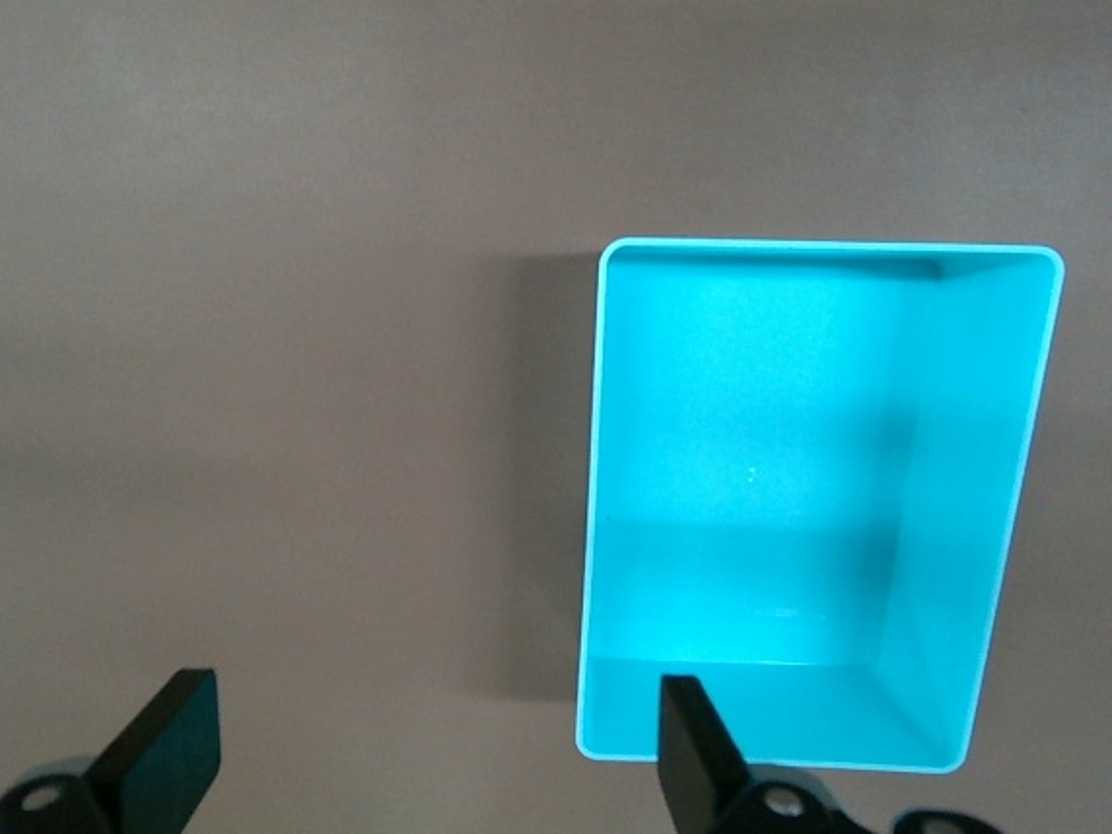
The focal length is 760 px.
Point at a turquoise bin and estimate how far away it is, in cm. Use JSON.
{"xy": [815, 405], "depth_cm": 50.6}
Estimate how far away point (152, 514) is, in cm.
55.8
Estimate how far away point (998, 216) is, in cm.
48.0
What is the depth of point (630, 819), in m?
0.60
